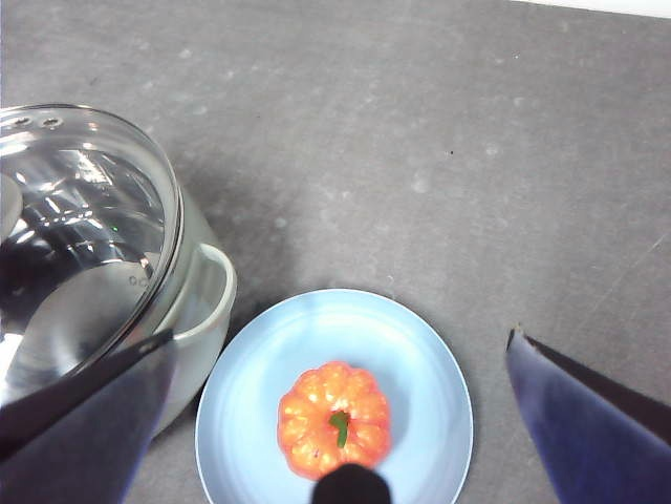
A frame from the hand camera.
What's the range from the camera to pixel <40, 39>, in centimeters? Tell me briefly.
Pixel <40, 39> has a depth from the camera of 63.8 centimeters.
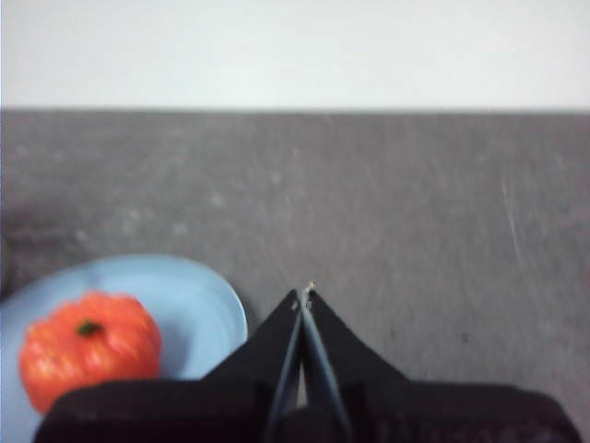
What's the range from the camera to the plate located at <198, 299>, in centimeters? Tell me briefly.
The plate located at <198, 299> has a depth from the camera of 34.2 centimeters.
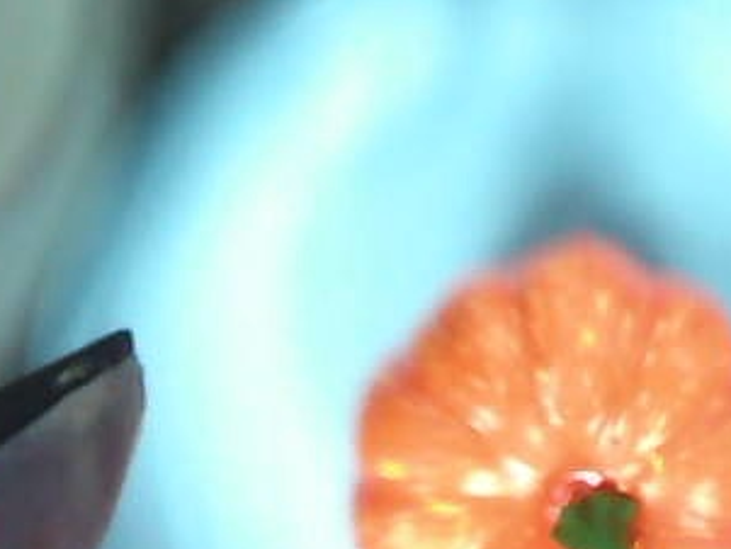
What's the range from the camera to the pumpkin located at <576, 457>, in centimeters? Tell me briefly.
The pumpkin located at <576, 457> has a depth from the camera of 17.5 centimeters.
